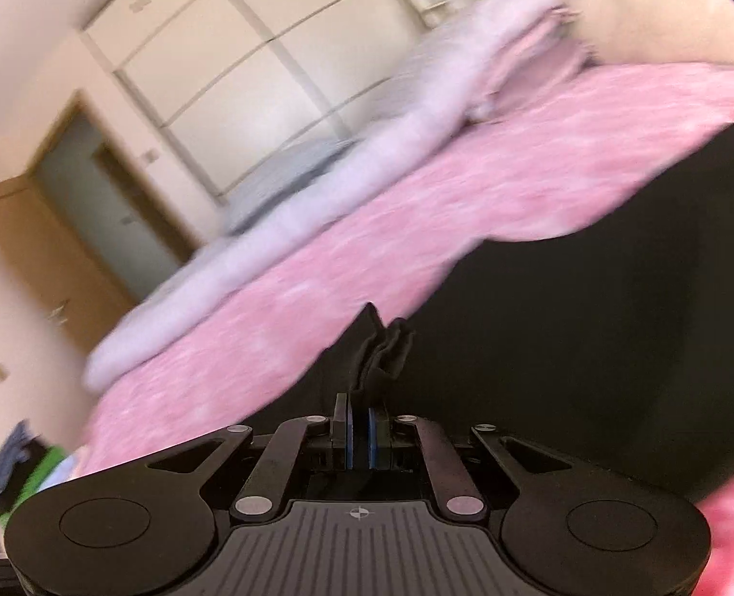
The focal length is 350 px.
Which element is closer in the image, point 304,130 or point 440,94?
point 440,94

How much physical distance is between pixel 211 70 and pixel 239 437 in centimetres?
247.8

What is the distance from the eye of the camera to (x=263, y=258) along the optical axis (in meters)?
0.820

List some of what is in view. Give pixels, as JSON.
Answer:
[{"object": "black garment", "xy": [577, 348]}]

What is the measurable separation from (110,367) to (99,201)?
2160 mm

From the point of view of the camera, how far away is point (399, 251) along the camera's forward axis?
1.386 feet

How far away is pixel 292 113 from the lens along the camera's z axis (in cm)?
202.9

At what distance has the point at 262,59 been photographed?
1.835 meters

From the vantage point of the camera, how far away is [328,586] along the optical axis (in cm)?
3.7

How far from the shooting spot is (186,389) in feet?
1.667

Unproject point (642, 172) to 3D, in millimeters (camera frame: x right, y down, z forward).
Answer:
(249, -117, 243)

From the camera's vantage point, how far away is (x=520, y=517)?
1.96 inches

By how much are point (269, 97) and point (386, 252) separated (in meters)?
2.044

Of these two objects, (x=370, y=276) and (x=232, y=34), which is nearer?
(x=370, y=276)

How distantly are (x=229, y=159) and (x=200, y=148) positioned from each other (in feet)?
0.749

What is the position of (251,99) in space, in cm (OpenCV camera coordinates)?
(-71.3, -126.0, 195.9)

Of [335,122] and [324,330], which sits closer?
[324,330]

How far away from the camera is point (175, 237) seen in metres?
2.587
